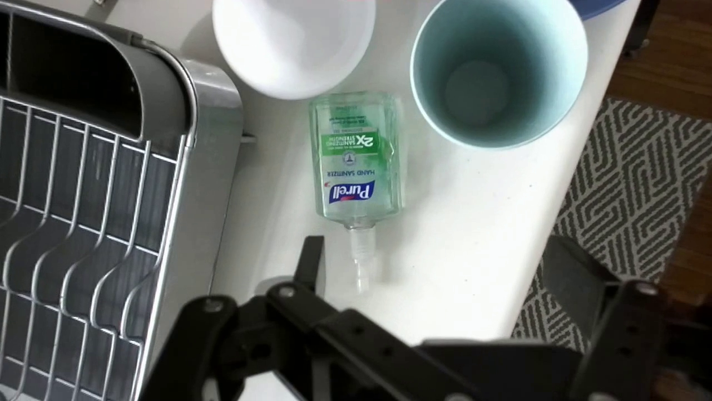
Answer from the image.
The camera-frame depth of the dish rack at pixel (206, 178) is 29.4 centimetres.
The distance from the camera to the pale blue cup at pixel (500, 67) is 32.5 centimetres.
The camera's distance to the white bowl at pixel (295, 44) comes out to 35.9 centimetres.
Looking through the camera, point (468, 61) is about 33.0 centimetres away.
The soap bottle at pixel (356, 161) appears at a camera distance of 32.4 centimetres.
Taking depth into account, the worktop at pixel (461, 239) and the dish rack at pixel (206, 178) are 21.5 centimetres apart.
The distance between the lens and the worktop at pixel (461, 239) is 35.5 centimetres.
